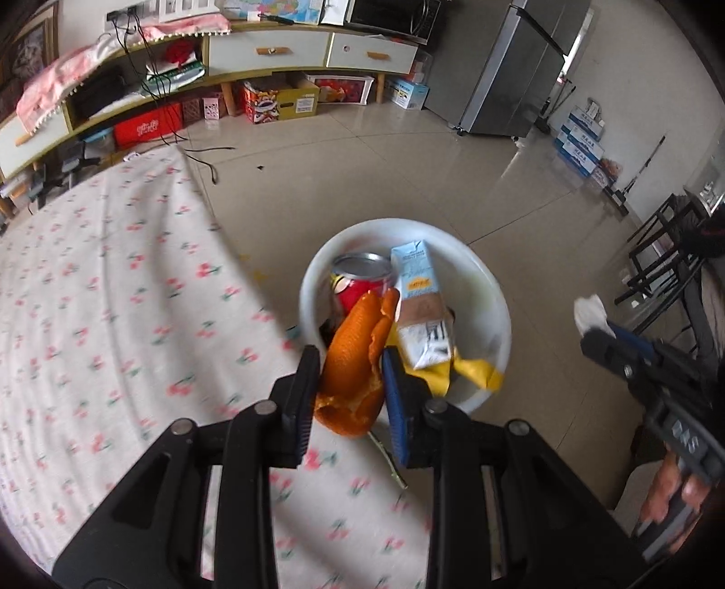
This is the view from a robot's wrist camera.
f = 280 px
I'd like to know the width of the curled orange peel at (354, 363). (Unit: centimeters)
2.2
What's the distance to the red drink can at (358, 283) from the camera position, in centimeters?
22.0
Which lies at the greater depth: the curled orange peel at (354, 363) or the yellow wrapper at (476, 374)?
yellow wrapper
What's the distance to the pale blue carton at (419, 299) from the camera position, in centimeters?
20.7
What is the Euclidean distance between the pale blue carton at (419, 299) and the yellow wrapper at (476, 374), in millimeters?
77
